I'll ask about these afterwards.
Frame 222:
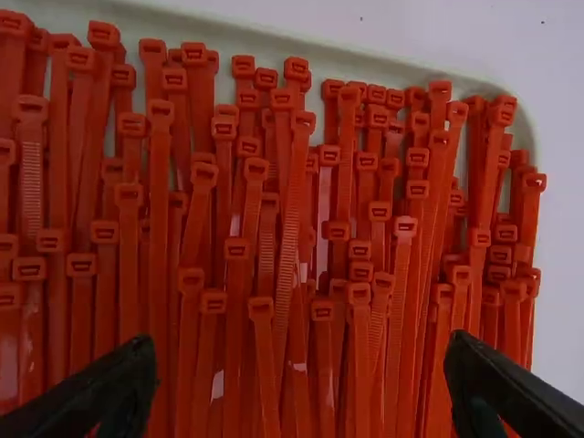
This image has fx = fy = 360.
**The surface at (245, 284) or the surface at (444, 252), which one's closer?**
the surface at (245, 284)

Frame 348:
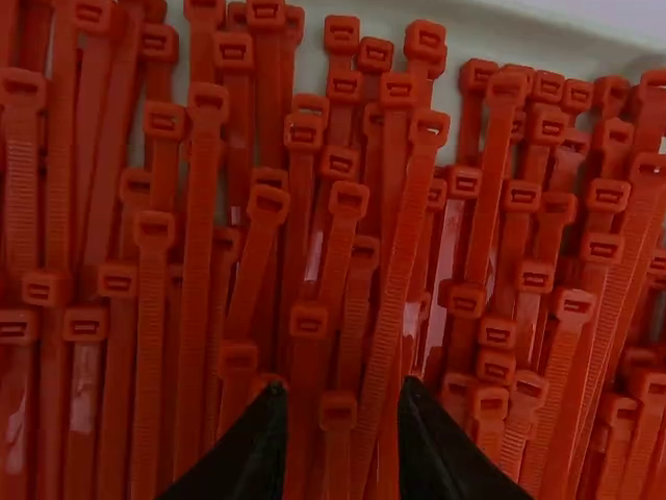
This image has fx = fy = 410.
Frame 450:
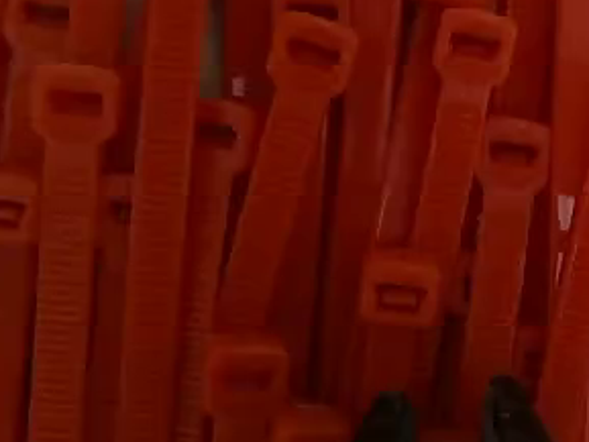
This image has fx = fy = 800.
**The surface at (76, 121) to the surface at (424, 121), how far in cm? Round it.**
approx. 4 centimetres

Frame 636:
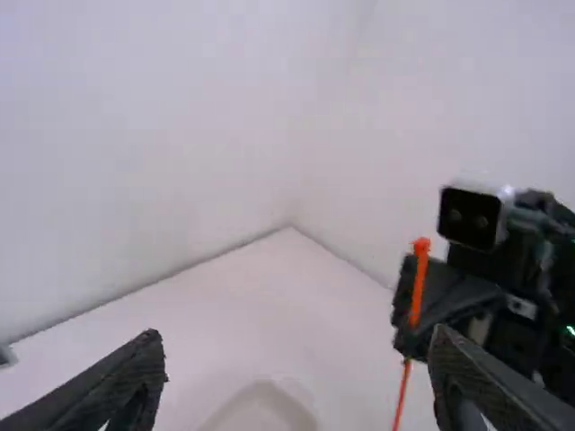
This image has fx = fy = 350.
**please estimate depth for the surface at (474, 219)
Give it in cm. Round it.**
approx. 23 centimetres

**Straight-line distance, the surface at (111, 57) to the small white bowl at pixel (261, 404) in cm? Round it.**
approx. 50 centimetres

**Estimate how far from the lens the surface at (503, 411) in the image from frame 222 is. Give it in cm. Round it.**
approx. 7 centimetres

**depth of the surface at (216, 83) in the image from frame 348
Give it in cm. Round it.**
approx. 10 centimetres

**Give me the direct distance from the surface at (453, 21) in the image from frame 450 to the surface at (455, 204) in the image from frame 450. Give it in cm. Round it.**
approx. 2 centimetres

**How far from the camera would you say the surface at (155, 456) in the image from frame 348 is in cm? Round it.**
approx. 10 centimetres

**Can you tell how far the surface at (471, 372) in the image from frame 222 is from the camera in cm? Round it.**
approx. 8 centimetres

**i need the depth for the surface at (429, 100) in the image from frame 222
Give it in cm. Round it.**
approx. 16 centimetres

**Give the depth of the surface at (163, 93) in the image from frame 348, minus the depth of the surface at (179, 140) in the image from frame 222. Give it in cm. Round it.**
-3 centimetres

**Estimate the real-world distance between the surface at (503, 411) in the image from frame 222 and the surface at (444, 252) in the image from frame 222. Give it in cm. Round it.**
approx. 10 centimetres

